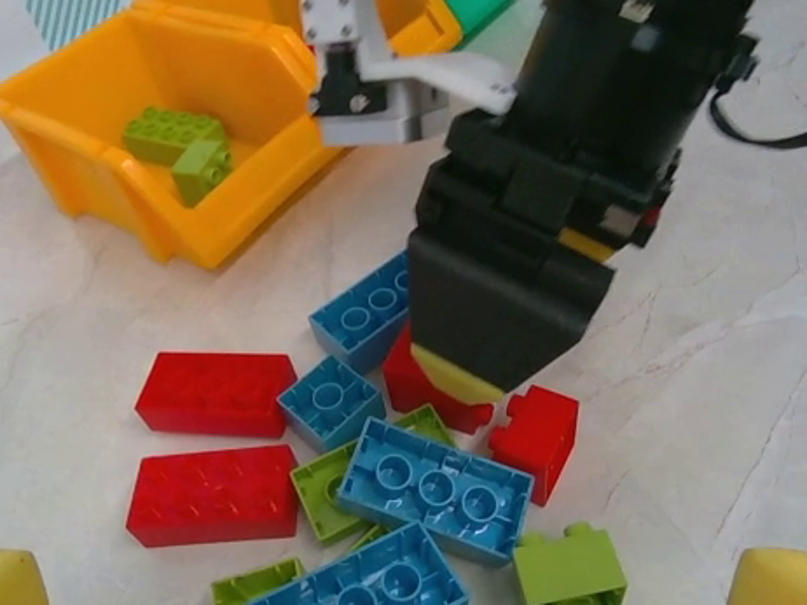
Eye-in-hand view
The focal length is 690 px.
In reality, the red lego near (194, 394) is 3.5 cm wide.
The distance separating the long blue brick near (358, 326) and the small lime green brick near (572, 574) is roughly 13.9 cm.
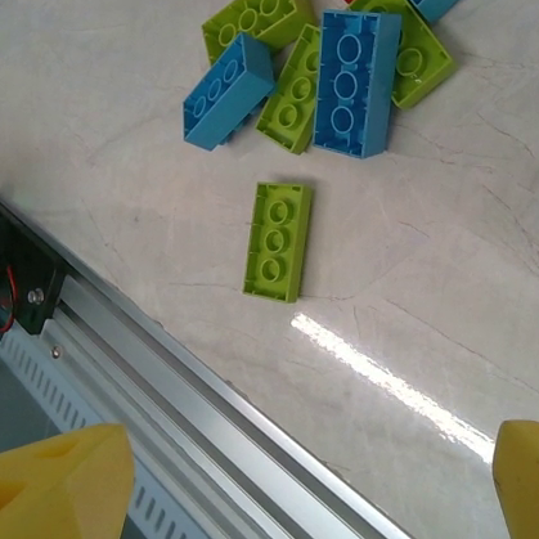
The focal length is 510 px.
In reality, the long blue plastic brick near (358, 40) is 3.5 cm wide.
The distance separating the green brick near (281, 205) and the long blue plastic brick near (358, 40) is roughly 9.6 cm.
